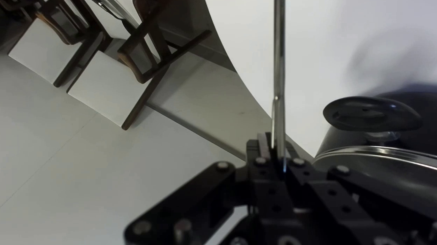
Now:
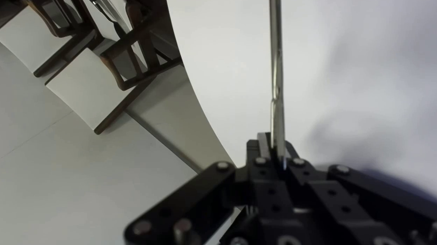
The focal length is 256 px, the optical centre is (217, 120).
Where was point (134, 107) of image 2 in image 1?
[154, 99]
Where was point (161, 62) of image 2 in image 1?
[172, 51]
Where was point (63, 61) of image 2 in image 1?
[78, 68]
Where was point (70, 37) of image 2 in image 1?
[80, 43]
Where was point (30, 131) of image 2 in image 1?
[63, 138]
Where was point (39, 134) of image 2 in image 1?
[72, 139]
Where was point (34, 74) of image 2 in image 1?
[54, 84]
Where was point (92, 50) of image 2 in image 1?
[103, 52]
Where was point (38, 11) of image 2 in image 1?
[48, 21]
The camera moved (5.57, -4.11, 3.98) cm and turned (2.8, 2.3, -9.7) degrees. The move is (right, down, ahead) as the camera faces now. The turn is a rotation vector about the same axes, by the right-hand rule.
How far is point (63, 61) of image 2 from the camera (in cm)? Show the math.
In image 1: (78, 68)
Lens distortion: small
Corrected for the turn = (78, 68) rotated by (-2.8, -2.3, 9.7) degrees = (76, 56)
Shift in x = 76 − 63 = 13 px
Pixels from centre = 76 − 217 = -141 px
Depth = (focal length × move right − pixels from centre × move ahead) ÷ shift = (256 × 5.57 − (-141) × 3.98) ÷ 13 = (1425.92 − (-561.18)) ÷ 13 = 1987.1 ÷ 13 = 152.9 cm
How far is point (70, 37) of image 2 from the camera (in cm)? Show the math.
In image 1: (80, 43)
Lens distortion: small
Corrected for the turn = (80, 43) rotated by (-2.8, -2.3, 9.7) degrees = (83, 32)
Shift in x = 83 − 70 = 13 px
Pixels from centre = 83 − 217 = -134 px
Depth = (focal length × move right − pixels from centre × move ahead) ÷ shift = (256 × 5.57 − (-134) × 3.98) ÷ 13 = (1425.92 − (-533.32)) ÷ 13 = 1959.24 ÷ 13 = 150.7 cm
